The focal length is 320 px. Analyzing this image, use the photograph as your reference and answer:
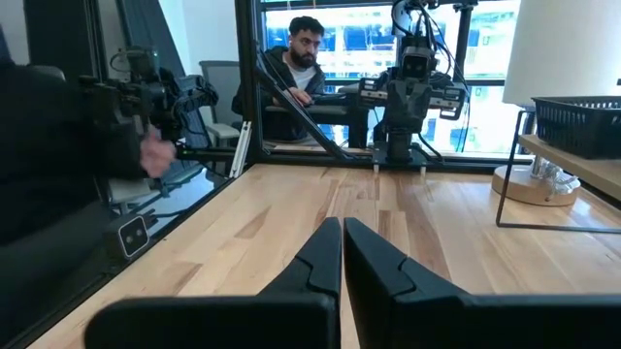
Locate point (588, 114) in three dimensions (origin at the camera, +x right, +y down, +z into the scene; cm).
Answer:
(28.5, -6.2, 32.7)

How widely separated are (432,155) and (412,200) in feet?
0.770

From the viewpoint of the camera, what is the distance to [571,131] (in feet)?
1.153

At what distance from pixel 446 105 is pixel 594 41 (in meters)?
0.233

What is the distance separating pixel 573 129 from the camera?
346 mm

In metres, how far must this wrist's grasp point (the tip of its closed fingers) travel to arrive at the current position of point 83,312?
0.359

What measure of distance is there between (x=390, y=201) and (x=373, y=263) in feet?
1.726

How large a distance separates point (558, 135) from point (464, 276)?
204mm

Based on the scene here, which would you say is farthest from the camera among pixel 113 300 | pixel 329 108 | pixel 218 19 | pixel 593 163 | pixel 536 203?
pixel 218 19

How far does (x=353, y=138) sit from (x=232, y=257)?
89.0 cm

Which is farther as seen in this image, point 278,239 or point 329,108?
point 329,108

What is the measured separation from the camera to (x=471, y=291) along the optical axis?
0.353 m

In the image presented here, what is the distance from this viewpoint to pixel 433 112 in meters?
0.557

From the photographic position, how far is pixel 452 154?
794mm

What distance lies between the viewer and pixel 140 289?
362 mm

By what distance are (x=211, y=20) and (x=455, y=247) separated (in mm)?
2982

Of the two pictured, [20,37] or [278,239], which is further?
[20,37]

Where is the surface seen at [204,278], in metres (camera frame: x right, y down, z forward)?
(-0.136, 0.127, 0.380)

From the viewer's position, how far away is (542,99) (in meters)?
0.413

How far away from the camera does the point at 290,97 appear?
2.530 feet

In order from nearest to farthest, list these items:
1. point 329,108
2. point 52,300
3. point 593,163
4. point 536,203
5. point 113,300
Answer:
point 593,163
point 113,300
point 52,300
point 536,203
point 329,108

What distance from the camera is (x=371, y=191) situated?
0.628m

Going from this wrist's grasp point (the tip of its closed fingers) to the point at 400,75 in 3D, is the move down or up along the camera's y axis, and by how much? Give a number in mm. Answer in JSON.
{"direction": "up", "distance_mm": 196}

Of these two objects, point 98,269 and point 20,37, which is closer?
point 98,269

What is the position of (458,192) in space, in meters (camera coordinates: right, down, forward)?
(0.278, 0.036, 0.618)

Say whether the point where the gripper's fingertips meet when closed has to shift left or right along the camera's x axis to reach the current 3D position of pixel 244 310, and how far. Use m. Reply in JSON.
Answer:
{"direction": "left", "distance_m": 0.019}

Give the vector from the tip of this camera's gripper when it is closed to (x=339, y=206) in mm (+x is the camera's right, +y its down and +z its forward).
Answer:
(29, 39, 457)
